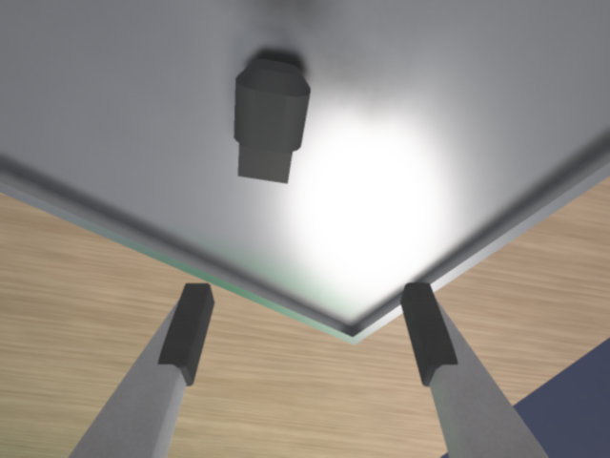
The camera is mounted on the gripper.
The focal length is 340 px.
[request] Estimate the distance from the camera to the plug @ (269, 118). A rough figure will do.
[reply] approximately 121 millimeters
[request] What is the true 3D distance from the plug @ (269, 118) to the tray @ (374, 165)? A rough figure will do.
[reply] approximately 55 millimeters
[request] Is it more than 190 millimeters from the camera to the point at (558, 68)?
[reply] no
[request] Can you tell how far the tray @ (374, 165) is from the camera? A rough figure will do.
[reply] approximately 153 millimeters
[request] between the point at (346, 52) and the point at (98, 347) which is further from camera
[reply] the point at (98, 347)
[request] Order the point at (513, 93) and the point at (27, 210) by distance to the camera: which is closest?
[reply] the point at (513, 93)
